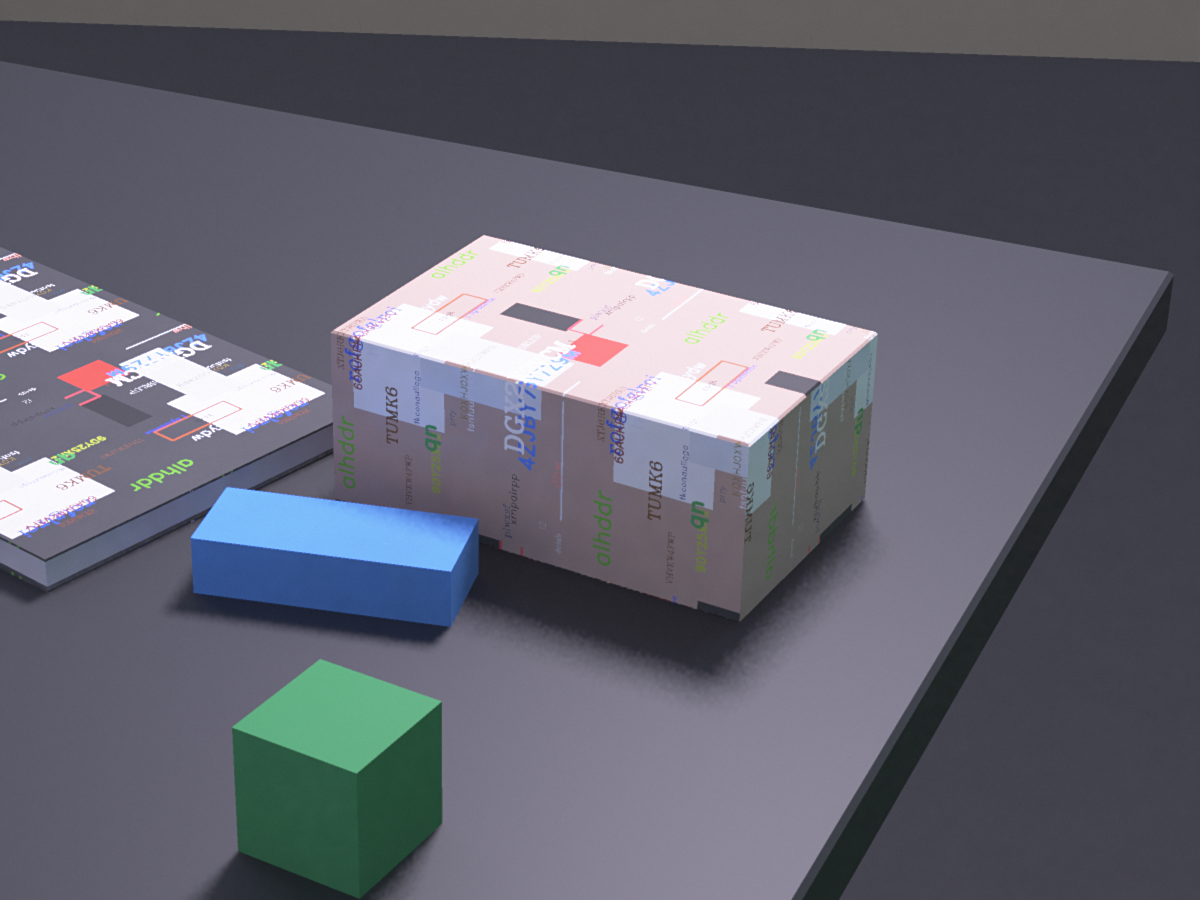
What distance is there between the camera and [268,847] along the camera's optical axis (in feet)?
2.454

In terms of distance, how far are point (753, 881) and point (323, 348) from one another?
37.4cm

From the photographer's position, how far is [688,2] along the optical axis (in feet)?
12.673

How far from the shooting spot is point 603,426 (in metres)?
0.866

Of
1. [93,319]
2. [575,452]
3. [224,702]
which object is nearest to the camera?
[224,702]

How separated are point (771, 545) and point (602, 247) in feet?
0.970

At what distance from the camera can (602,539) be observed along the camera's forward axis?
88.6cm

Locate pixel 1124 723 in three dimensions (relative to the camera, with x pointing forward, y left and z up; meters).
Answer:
(2.319, -0.457, -0.238)

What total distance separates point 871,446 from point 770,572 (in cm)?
11.8

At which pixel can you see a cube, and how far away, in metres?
(338,777), 0.722 metres

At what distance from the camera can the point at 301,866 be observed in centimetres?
74.4

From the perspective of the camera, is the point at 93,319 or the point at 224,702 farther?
the point at 93,319

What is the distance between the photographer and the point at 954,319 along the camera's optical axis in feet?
3.566

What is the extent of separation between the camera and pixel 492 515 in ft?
2.970

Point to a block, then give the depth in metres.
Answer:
[336,556], 0.862 metres

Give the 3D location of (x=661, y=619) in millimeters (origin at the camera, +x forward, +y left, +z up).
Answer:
(873, -20, -56)

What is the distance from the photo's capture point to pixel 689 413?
859mm

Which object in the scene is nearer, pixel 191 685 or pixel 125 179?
pixel 191 685

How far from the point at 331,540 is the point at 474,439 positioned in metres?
0.061
